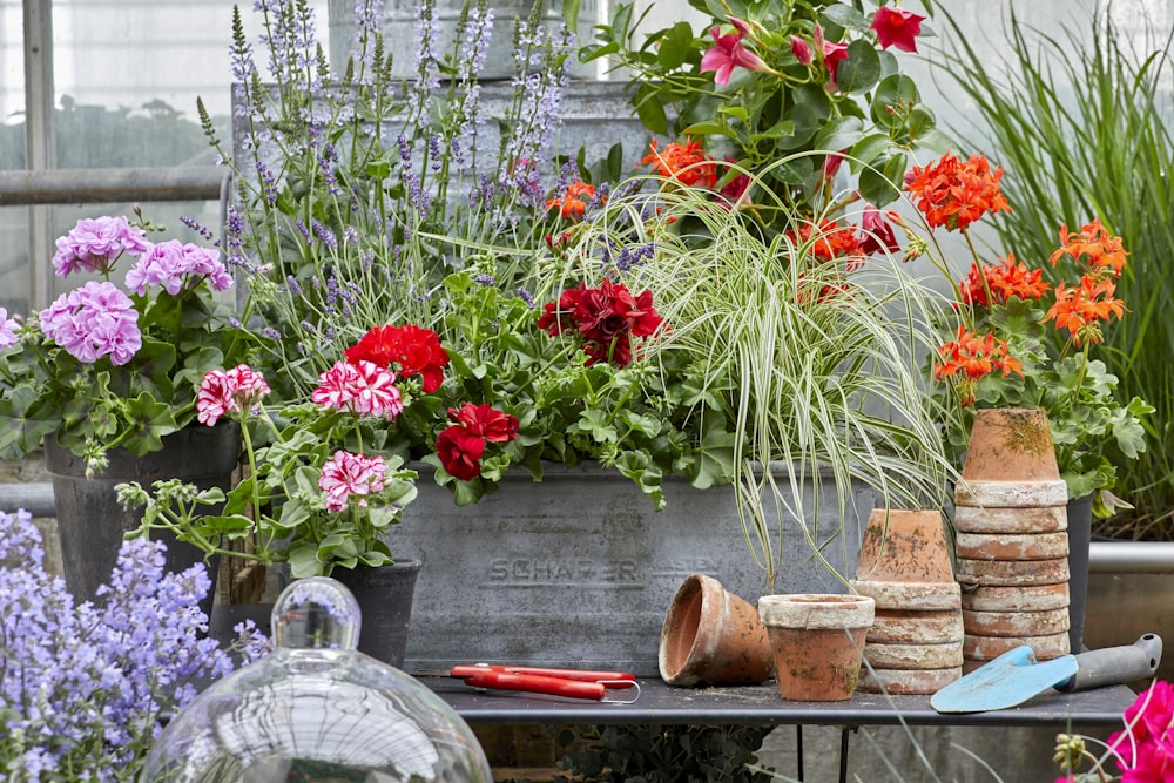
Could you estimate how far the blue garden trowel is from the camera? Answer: roughly 6.5 ft
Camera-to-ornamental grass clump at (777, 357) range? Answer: roughly 7.4 ft
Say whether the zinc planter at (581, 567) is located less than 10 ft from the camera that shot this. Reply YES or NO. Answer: YES
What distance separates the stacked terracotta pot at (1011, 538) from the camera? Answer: roughly 6.9 ft
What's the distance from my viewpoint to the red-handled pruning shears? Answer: roughly 6.7 ft
